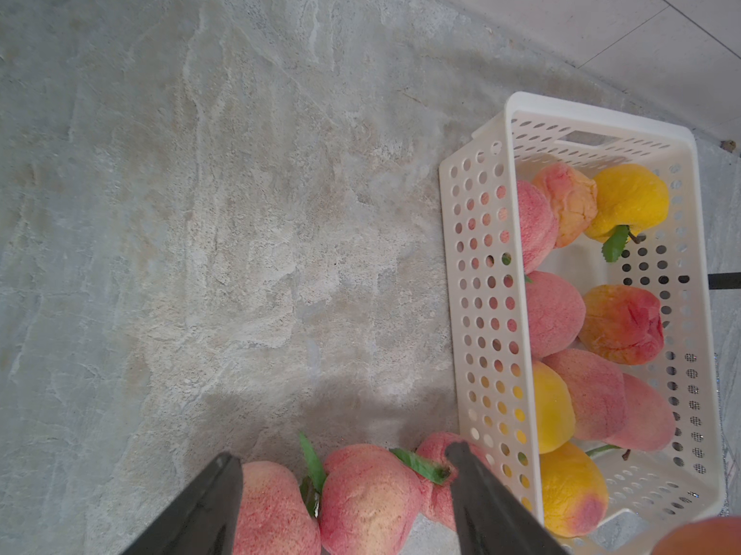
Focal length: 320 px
Query: Pulling the orange peach at pixel (621, 332) toward the side edge of the photo it's closest to: right or left?
Result: right
Query: Suppose the image is cut in two down the middle and only the left piece is saved. Is the orange-pink peach at pixel (592, 376) in the saved piece?
Result: no
